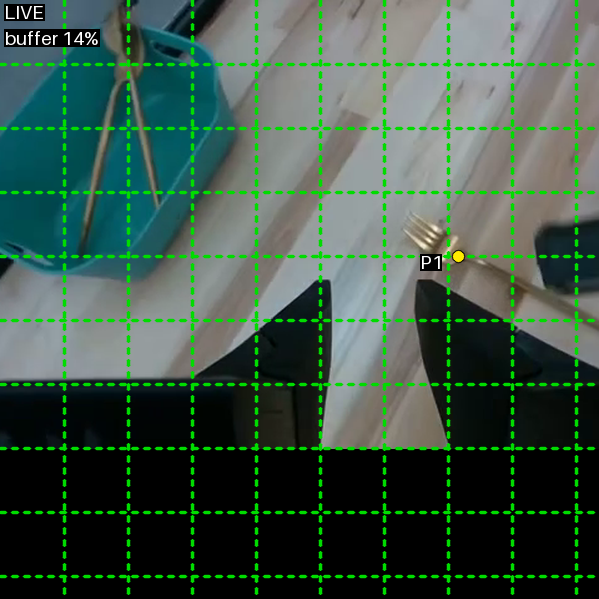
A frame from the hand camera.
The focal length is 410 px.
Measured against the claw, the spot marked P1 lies right.
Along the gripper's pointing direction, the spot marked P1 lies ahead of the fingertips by 191mm.
